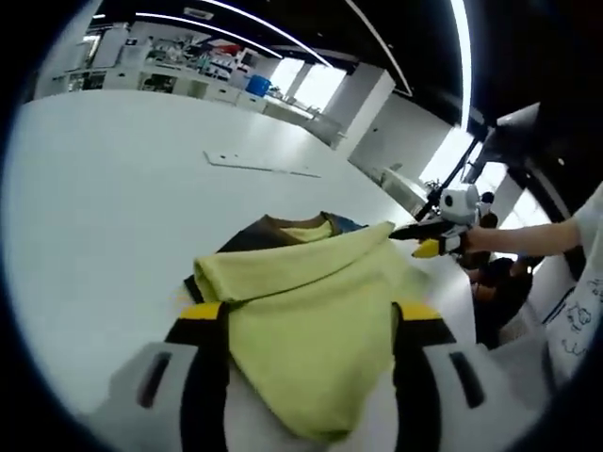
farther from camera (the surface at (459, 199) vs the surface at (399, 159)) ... The surface at (399, 159)
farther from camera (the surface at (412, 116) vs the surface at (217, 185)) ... The surface at (412, 116)
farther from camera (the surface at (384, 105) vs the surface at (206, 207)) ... The surface at (384, 105)
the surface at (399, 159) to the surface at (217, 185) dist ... 5.1 m
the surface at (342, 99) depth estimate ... 3.9 m
